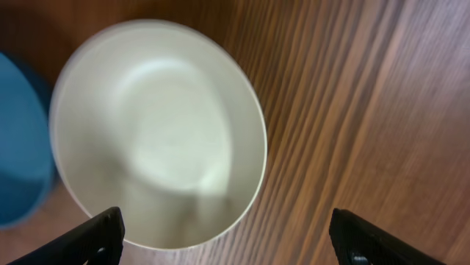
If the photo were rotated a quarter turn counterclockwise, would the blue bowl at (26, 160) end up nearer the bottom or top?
bottom
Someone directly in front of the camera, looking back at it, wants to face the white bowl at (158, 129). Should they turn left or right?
right
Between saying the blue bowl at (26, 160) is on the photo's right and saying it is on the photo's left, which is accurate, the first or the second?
the second
